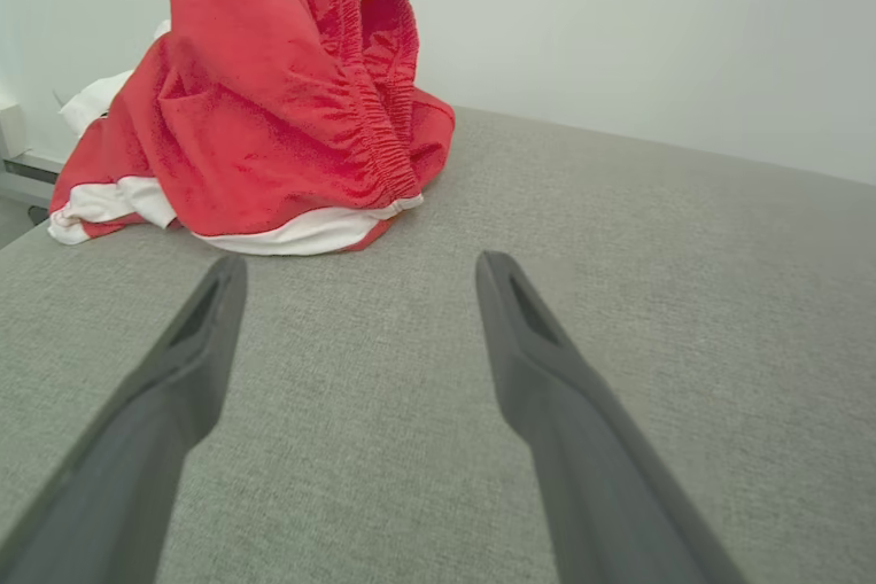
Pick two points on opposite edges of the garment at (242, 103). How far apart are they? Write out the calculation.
Physical size ≈ 20.9 cm
Edges: (114, 96), (453, 116)
Size in the image = √((453 − 114)² + (116 − 96)²) = 340 px
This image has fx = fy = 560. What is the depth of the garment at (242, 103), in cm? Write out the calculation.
Depth = focal length × physical size / size in the image = 560 × 20.9 / 340 = 34.4 cm
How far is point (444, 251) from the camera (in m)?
0.308
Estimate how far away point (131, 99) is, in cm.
31.8
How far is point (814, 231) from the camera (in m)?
0.341
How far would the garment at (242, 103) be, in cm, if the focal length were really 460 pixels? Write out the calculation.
Depth = focal length × physical size / size in the image = 460 × 20.9 / 340 = 28.3 cm
